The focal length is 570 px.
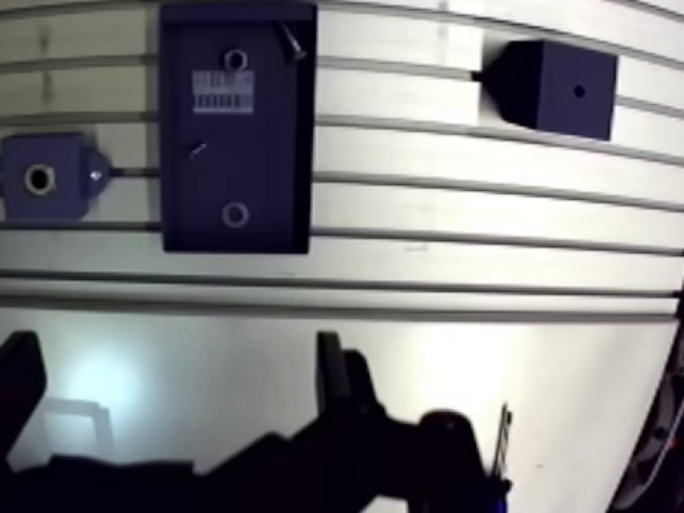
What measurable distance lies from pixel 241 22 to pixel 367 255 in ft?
0.770

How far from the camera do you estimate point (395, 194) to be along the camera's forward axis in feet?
1.662

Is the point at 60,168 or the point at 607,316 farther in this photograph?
the point at 607,316

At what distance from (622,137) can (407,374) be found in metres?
0.323

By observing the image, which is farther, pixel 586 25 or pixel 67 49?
pixel 586 25

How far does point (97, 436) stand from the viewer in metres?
0.544

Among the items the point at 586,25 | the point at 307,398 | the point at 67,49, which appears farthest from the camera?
the point at 307,398

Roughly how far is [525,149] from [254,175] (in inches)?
9.83

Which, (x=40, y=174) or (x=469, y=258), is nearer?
(x=40, y=174)

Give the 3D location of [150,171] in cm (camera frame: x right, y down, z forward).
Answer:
(-16.8, -7.7, 48.1)

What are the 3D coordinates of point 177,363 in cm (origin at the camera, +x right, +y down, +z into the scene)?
(-15.8, 10.4, 52.7)

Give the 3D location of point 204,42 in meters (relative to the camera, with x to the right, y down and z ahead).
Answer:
(-0.110, -0.179, 0.437)

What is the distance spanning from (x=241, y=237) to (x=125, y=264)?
0.370ft

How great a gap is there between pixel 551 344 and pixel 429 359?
134 millimetres

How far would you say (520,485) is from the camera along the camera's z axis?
0.625 m

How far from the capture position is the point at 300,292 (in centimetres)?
52.9

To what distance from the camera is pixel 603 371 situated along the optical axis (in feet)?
1.915

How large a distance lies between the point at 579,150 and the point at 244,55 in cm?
32.2

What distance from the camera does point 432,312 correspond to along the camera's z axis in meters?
0.550

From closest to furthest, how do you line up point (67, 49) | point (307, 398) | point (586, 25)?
point (67, 49) → point (586, 25) → point (307, 398)

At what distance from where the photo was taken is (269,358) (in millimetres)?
536

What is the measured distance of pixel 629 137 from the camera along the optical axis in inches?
20.06

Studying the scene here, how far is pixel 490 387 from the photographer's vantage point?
0.573 m
